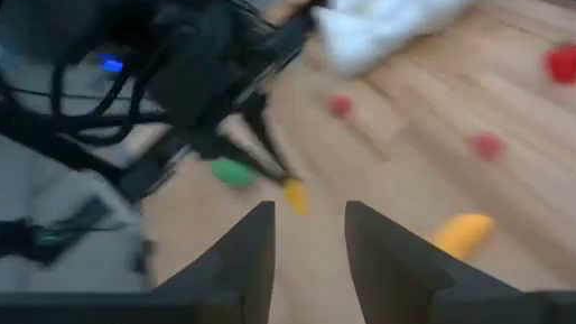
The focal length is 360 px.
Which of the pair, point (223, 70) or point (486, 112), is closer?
point (223, 70)

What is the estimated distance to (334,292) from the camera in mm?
441

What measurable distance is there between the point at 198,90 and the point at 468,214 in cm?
30.2

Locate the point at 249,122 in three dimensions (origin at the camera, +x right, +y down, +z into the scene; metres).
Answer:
(-0.029, -0.029, 0.267)

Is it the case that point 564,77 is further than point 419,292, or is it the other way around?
point 564,77

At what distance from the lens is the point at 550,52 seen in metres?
0.407

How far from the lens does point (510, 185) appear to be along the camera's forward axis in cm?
39.5

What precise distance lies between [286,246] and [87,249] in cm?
49.5

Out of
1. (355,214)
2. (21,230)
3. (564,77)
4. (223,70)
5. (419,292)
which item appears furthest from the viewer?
(21,230)

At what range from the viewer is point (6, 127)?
0.567 metres

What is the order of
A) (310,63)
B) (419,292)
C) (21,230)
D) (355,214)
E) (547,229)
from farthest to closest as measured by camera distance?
(21,230) → (310,63) → (547,229) → (355,214) → (419,292)

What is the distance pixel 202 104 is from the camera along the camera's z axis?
0.252m

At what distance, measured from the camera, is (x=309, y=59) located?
66.7 centimetres

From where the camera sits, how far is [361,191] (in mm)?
486

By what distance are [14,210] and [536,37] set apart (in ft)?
8.870

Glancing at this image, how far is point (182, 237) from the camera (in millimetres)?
621

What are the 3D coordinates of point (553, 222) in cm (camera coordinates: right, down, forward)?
(26.0, 5.9, 36.0)

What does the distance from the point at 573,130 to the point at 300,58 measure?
0.436 m

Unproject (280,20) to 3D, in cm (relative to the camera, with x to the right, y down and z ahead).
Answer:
(-1.6, -29.8, 75.4)

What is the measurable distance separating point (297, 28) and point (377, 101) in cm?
29.5

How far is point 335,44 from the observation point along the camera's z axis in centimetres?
58.1

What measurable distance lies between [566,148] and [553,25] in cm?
17.8

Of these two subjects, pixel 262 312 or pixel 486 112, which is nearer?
pixel 262 312
